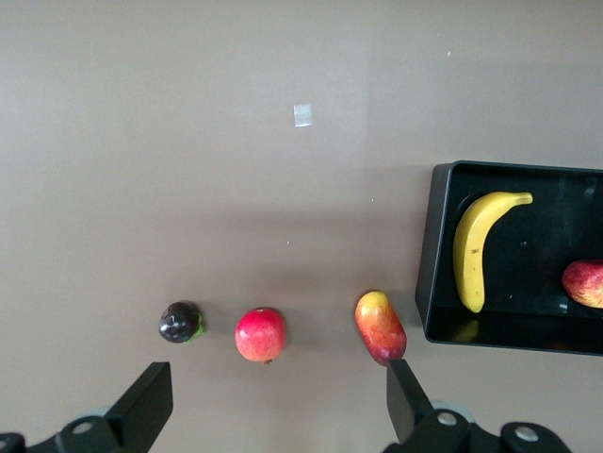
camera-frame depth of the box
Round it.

57cm

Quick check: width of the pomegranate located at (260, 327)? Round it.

8cm

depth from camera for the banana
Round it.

50cm

